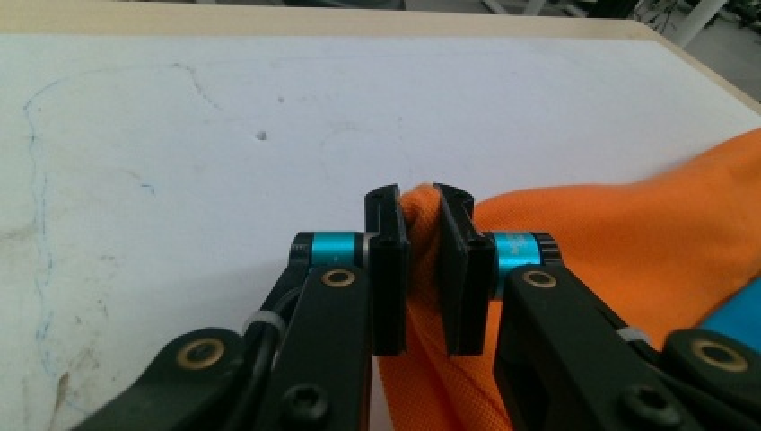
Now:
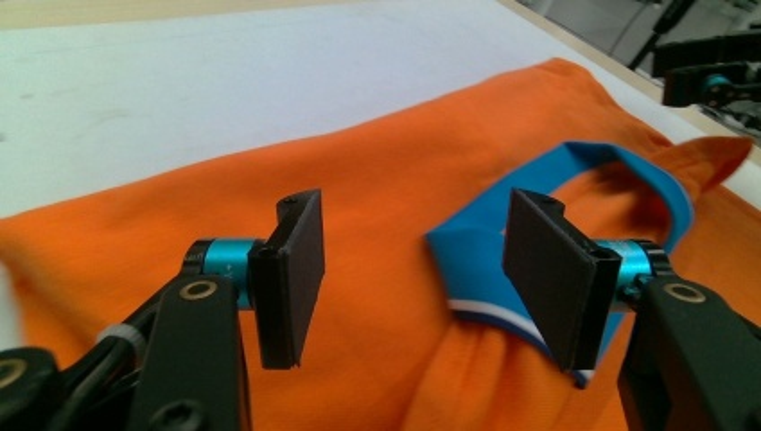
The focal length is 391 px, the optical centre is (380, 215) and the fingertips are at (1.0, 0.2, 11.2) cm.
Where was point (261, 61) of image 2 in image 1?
[458, 89]
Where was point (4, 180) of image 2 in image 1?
[269, 177]
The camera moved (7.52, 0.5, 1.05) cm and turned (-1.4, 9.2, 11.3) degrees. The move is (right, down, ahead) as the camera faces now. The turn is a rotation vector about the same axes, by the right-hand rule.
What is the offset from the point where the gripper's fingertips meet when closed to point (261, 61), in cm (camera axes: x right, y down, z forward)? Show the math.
Same point in image 1: (458, 89)
Lens distortion: small
Without the rotation = (458, 89) rotated by (1.4, -9.2, -11.3) degrees = (368, 74)
Shift in x = 368 - 261 = 107 px
Pixels from centre = 368 - 380 = -12 px
Depth = (focal length * move right - pixels from centre * move ahead) / shift = (391 * 7.52 - (-12) * 1.05) / 107 = (2940.32 - (-12.6)) / 107 = 2952.92 / 107 = 27.6 cm
Right of the camera = (x - centre x) * depth / focal length = (261 - 380) * 27.6 / 391 = -8.4 cm
Down from the camera = (y - centre y) * depth / focal length = (61 - 215) * 27.6 / 391 = -10.9 cm
From the fingertips = (right, down, depth) - fingertips = (-8.4, -10.9, 27.6) - (1.0, 0.2, 11.2) = (-9.4, -11.1, 16.4) cm
If I closed now, would that point be between the fingertips? no
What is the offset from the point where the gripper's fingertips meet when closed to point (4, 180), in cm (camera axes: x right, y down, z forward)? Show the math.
Same point in image 1: (269, 177)
Lens distortion: small
Without the rotation = (269, 177) rotated by (1.4, -9.2, -11.3) degrees = (191, 195)
Shift in x = 191 - 4 = 187 px
Pixels from centre = 191 - 380 = -189 px
Depth = (focal length * move right - pixels from centre * move ahead) / shift = (391 * 7.52 - (-189) * 1.05) / 187 = (2940.32 - (-198.45)) / 187 = 3138.77 / 187 = 16.8 cm
Right of the camera = (x - centre x) * depth / focal length = (4 - 380) * 16.8 / 391 = -16.2 cm
Down from the camera = (y - centre y) * depth / focal length = (180 - 215) * 16.8 / 391 = -1.5 cm
From the fingertips = (right, down, depth) - fingertips = (-16.2, -1.5, 16.8) - (1.0, 0.2, 11.2) = (-17.2, -1.7, 5.6) cm
If I closed now, would that point be between the fingertips? no
